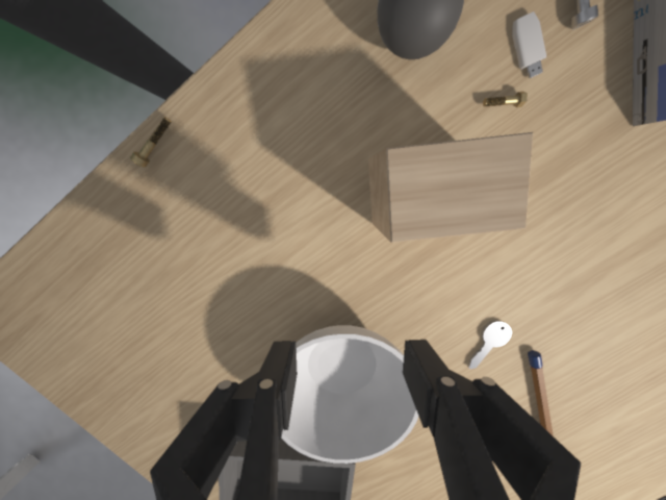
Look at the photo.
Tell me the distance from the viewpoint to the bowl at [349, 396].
Around 21.5 centimetres.
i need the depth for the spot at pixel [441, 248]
Around 19.1 centimetres.
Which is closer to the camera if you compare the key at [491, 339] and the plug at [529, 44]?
The plug.
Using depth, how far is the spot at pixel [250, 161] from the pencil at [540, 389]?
Around 28.1 centimetres.
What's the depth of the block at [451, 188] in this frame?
Around 12.0 centimetres.
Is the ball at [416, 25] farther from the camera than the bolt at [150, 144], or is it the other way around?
The bolt.
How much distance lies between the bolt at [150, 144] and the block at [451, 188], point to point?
Around 17.9 centimetres.
